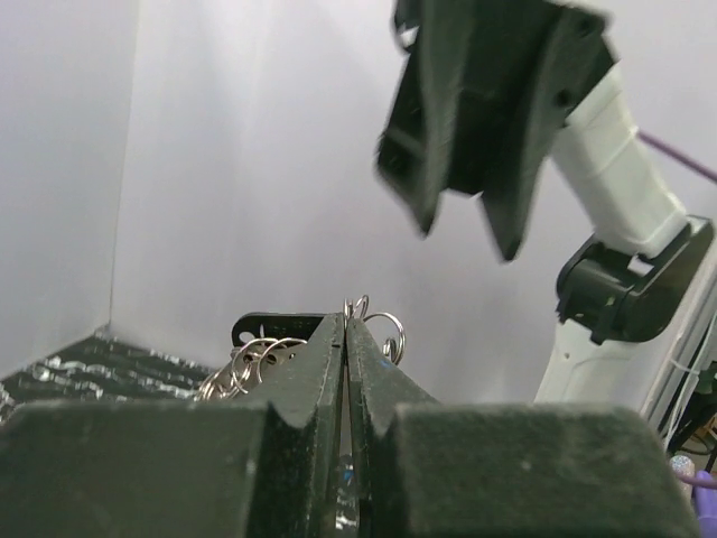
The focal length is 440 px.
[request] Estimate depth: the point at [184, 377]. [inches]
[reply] 31.3 inches.
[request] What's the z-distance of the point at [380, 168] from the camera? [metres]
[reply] 0.235 metres.
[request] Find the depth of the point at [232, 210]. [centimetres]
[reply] 79.8 centimetres.
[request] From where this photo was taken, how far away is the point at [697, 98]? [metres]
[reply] 0.638 metres.
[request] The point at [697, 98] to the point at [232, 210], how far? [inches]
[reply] 29.8 inches.
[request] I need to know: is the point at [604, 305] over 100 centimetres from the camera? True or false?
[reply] False.
